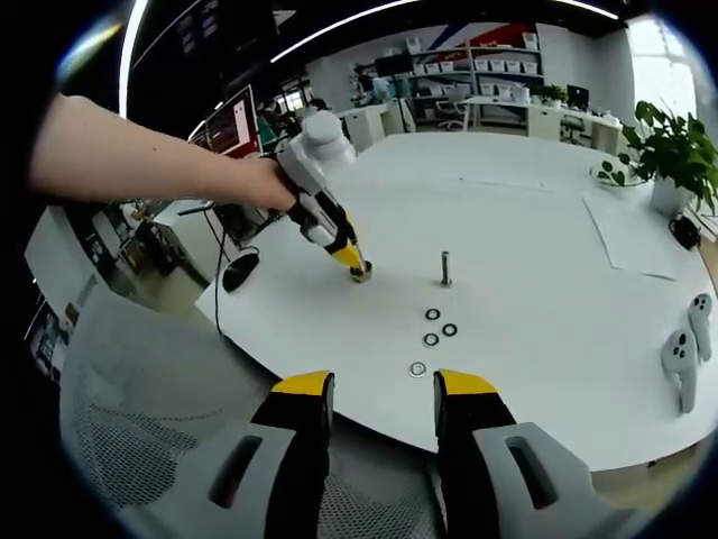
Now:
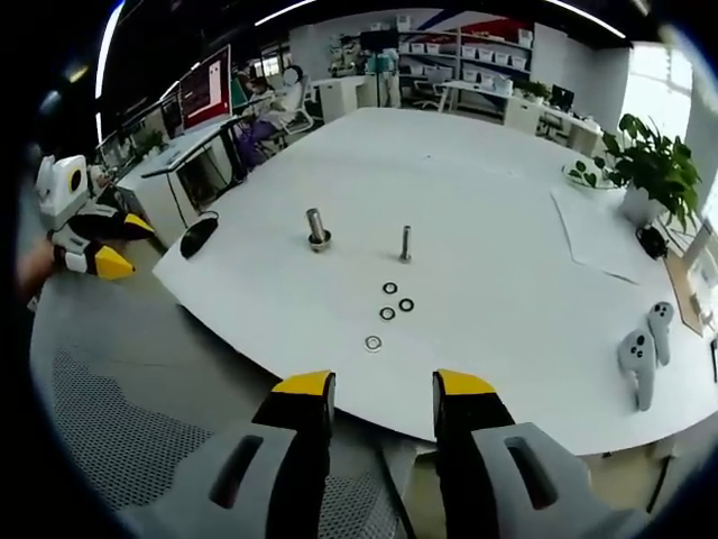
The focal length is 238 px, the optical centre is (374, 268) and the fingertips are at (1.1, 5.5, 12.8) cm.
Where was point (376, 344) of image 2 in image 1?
[420, 370]
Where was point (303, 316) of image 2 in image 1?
[347, 345]
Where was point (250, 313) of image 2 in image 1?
[295, 344]
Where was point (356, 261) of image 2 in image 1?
[397, 289]
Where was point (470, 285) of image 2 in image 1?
[512, 305]
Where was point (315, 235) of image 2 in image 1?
[356, 266]
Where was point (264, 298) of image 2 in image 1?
[308, 329]
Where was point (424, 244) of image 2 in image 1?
[464, 267]
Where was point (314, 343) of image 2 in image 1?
[358, 371]
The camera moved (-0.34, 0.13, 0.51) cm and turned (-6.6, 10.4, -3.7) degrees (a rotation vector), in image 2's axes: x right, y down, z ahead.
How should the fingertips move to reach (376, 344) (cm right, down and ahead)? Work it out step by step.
Match in image 1: (420, 370)
Lens distortion: small
Without the rotation = (420, 370) rotated by (6.6, -10.4, 3.7) degrees = (370, 339)
Disparity in x = 370 - 376 = -6 px, too small to triangulate
Depth by eye ≈ 26.2 cm
Right of the camera ≈ 0.2 cm
Down from the camera ≈ 8.6 cm
From the fingertips = (right, down, depth) - fingertips = (0.2, 8.6, 26.2) - (1.1, 5.5, 12.8) = (-0.9, 3.1, 13.4) cm
Is that point where the fingertips would close? no
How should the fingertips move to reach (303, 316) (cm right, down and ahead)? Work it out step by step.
Match in image 1: (347, 345)
Lens distortion: small
Without the rotation = (347, 345) rotated by (6.6, -10.4, 3.7) degrees = (299, 315)
Disparity in x = 299 - 303 = -4 px, too small to triangulate
Depth by eye ≈ 29.1 cm
Right of the camera ≈ -9.1 cm
Down from the camera ≈ 6.1 cm
From the fingertips = (right, down, depth) - fingertips = (-9.1, 6.1, 29.1) - (1.1, 5.5, 12.8) = (-10.2, 0.6, 16.3) cm
Is that point where the fingertips would close? no
